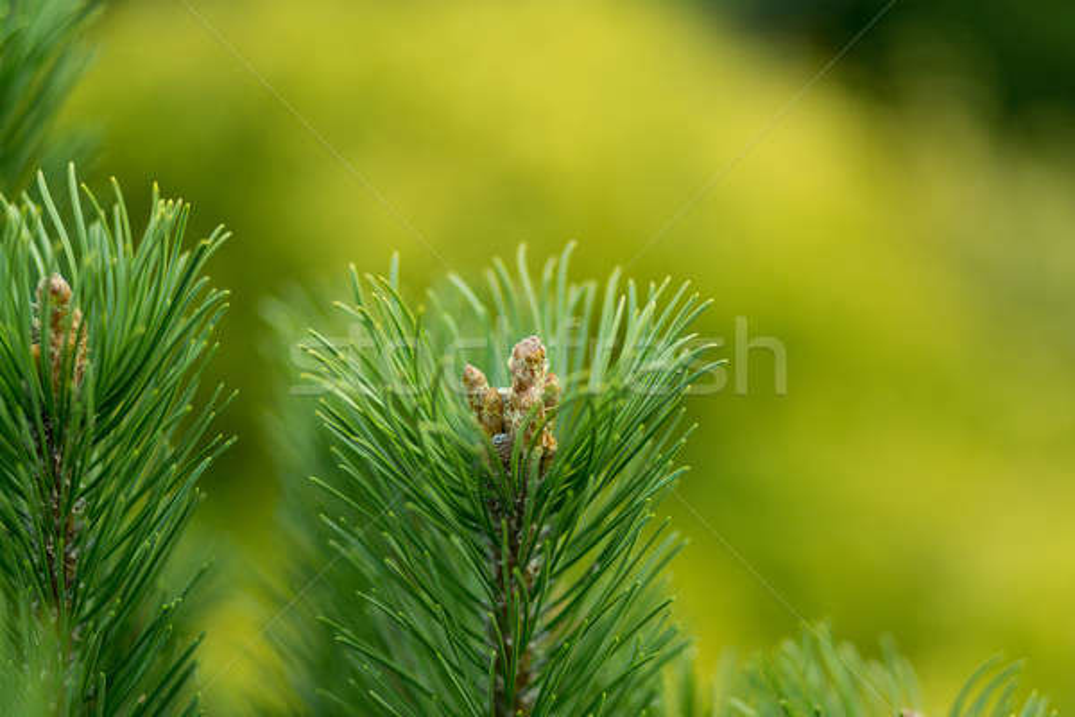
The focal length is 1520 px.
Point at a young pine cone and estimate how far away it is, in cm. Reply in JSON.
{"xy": [516, 400], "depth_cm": 29.3}
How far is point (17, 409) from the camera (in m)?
0.266
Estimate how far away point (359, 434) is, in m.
0.287
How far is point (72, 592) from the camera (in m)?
0.282
